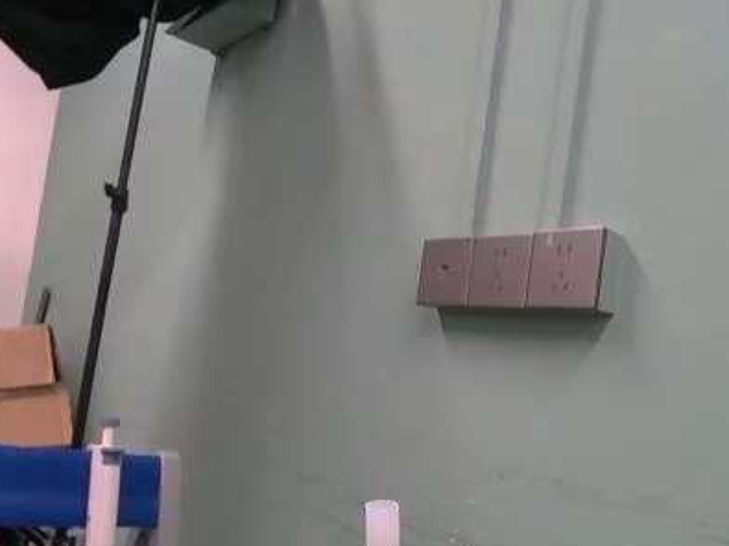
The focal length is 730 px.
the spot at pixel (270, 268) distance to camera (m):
1.290
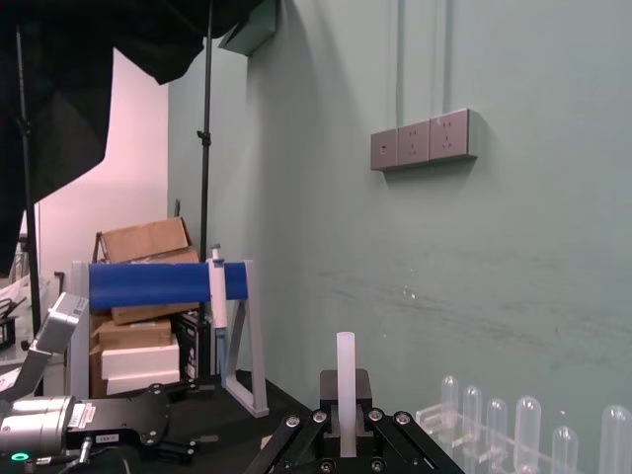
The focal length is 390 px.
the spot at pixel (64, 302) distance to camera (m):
0.353
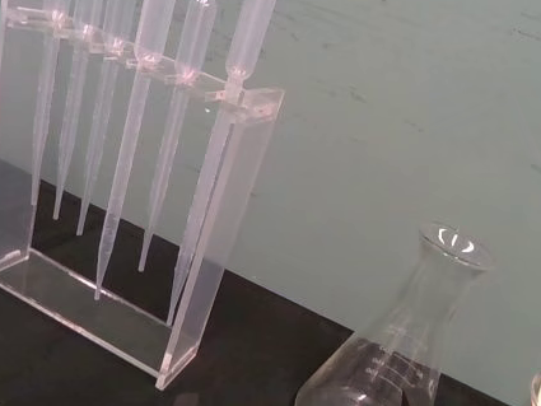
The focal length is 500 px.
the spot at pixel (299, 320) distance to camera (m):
0.419
